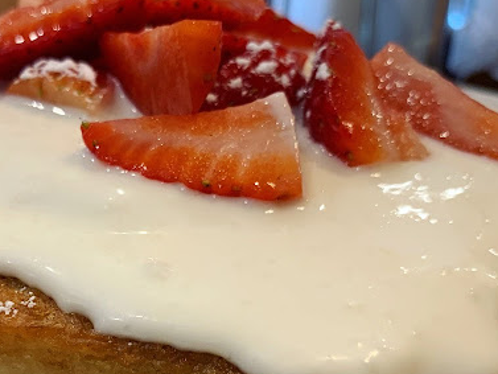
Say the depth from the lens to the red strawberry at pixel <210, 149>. About 0.228 meters.
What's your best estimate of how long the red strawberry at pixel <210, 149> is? About 0.038 meters.
